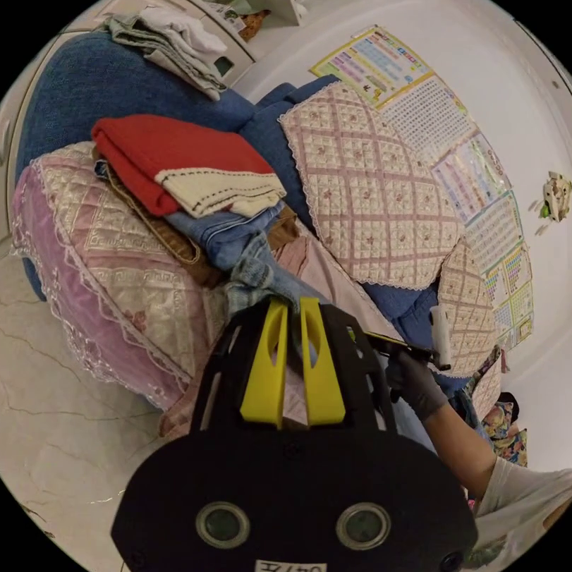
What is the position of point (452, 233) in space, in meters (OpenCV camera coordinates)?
(1.018, -0.340, 0.939)

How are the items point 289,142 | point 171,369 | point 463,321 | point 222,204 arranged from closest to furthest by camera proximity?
point 171,369 → point 222,204 → point 289,142 → point 463,321

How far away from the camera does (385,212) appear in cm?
86.6

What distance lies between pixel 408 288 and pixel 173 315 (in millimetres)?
1120

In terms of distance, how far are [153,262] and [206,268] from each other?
0.304ft

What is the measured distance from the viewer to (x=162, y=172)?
23.4cm

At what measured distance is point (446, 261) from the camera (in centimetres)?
100.9

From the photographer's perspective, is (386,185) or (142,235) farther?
(386,185)

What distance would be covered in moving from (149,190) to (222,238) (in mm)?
139

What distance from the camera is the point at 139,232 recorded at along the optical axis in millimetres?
288

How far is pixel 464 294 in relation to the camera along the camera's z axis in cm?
103.4

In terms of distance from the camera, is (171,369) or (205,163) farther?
(205,163)

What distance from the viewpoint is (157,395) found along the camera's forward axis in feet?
0.825

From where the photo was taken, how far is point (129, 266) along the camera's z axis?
0.262 meters

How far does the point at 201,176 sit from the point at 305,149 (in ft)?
2.222

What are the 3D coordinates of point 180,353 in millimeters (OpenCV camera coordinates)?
(-160, 99, 265)

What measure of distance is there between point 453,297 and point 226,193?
56.65 inches

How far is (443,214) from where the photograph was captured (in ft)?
2.931

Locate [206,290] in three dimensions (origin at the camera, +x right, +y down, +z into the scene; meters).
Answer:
(-0.141, 0.008, 0.337)

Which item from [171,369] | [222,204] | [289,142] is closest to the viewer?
[171,369]

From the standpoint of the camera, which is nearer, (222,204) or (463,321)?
(222,204)

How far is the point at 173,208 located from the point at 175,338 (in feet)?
0.634

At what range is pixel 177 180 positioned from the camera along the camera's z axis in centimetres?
24.9
